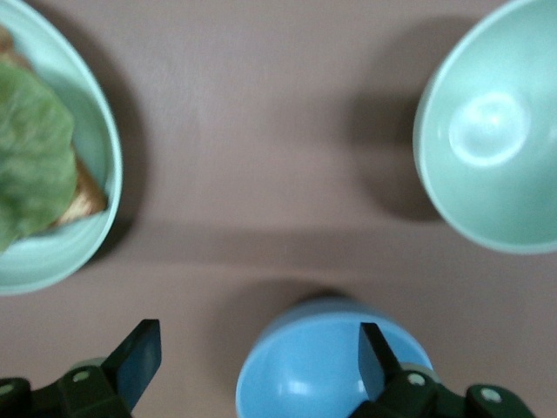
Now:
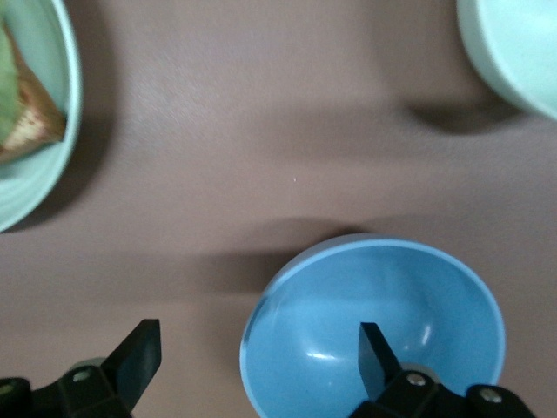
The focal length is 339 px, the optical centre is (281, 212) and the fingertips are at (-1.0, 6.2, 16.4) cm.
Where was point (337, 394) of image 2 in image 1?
out of view
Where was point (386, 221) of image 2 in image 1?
[358, 284]
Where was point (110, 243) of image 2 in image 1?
[134, 290]
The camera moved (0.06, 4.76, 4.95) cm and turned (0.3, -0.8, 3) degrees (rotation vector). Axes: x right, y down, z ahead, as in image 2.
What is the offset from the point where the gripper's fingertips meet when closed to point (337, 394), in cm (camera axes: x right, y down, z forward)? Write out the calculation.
Match in image 1: out of view, so can't triangulate
Estimated depth ≈ 21.7 cm
Right of the camera ≈ 3.6 cm
Down from the camera ≈ 11.8 cm
From the fingertips = (right, down, depth) − fingertips = (3.6, 11.8, 21.7) − (-1.0, 6.2, 16.4) = (4.6, 5.6, 5.3) cm
Between the fingers? no
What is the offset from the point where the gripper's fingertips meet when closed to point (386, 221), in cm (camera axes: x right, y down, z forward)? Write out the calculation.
Match in image 1: (358, 284)
Lens distortion: small
Without the rotation = (358, 284) rotated by (-0.3, 0.8, -3) degrees = (367, 282)
Disparity in y = 282 − 221 = 61 px
Pixels from centre = 282 − 212 = 70 px
Depth = (focal length × move down − pixels from centre × move ahead) / disparity = (339 × 4.76 − 70 × 4.95) / 61 = (1613.64 − 346.5) / 61 = 1267.14 / 61 = 20.8 cm
Right of the camera = (x − centre x) × depth / focal length = (386 − 281) × 20.8 / 339 = 6.4 cm
Down from the camera = (y − centre y) × depth / focal length = (221 − 212) × 20.8 / 339 = 0.6 cm
From the fingertips = (right, down, depth) − fingertips = (6.4, 0.6, 20.8) − (-1.0, 6.2, 16.4) = (7.4, -5.6, 4.4) cm
Between the fingers? no
